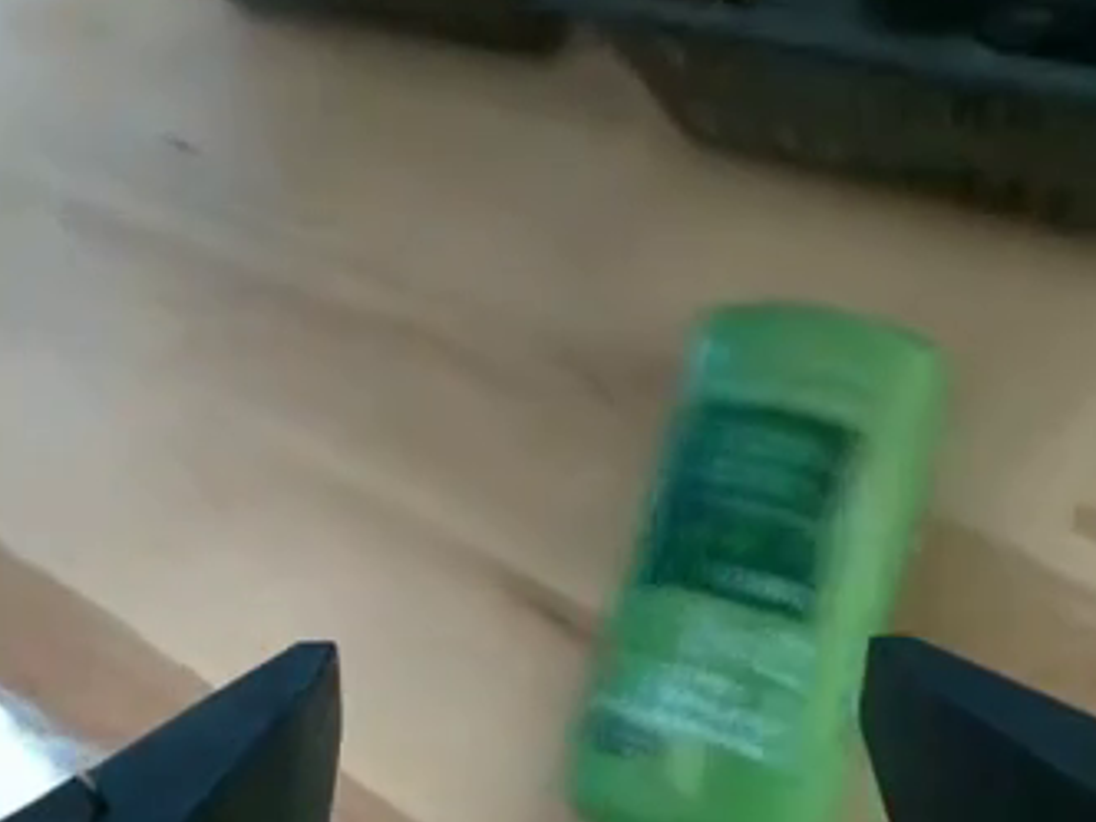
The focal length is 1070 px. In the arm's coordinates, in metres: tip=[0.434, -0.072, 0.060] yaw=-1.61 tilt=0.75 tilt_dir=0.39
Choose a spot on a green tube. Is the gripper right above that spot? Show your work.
Green tube: pixel (737, 632)
Where the gripper would land: (703, 713)
Error right in the picture ~ 0.005 m
Error up in the picture ~ 0.011 m
Picture right, in the arm's axes = (cos(yaw), sin(yaw)) = (cos(-1.61), sin(-1.61)) = (-0.039, -0.999)
Picture up, in the arm's axes = (-sin(yaw), cos(yaw)) = (0.999, -0.039)
Move = error right * picture right + error up * picture up = 0.005 * (-0.039, -0.999) + 0.011 * (0.999, -0.039) = (0.011, -0.005) m
Goal = tip + move = (0.434, -0.072) + (0.011, -0.005) = (0.445, -0.077) m
Length of the move = sqrt(0.011**2 + (-0.005)**2) = 0.012 m
Lined up (within 0.02 m)? 0.012 < 0.02, so yes
